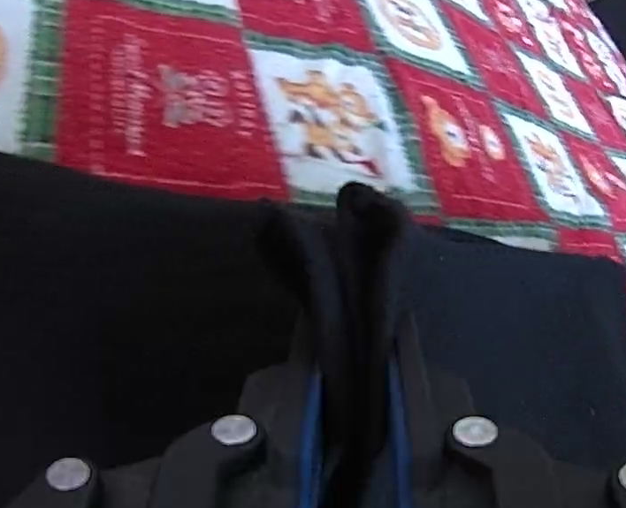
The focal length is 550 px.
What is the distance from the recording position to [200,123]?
7.48 inches

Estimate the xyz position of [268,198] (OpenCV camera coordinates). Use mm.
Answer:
(-16, -20, 194)

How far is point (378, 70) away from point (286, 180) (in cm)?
10.5

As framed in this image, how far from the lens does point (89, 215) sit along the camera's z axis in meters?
0.125

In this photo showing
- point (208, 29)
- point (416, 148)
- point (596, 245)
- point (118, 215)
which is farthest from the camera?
point (596, 245)

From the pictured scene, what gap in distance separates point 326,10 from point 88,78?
0.507 feet

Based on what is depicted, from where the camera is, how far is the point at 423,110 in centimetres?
27.4

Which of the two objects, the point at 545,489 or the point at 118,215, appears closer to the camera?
the point at 545,489

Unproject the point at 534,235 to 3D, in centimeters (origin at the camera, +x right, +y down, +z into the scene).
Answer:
(12.2, -0.8, 28.1)

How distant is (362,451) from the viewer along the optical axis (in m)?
0.102

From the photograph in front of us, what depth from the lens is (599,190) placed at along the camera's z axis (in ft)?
1.231

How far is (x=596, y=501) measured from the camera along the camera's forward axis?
0.066 meters

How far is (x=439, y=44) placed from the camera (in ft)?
1.068

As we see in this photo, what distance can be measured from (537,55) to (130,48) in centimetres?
42.4

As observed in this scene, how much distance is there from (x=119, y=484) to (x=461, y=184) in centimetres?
22.7

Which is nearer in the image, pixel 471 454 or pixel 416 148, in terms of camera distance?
pixel 471 454

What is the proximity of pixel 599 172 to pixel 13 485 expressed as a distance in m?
0.445

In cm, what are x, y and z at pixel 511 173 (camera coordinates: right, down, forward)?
(11.6, -4.6, 30.0)

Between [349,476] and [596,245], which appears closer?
[349,476]

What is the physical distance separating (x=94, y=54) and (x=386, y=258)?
0.136m

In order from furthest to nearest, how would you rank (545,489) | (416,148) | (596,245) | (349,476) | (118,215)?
(596,245) > (416,148) > (118,215) > (349,476) > (545,489)

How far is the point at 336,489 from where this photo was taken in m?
0.103

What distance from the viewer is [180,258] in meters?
0.132
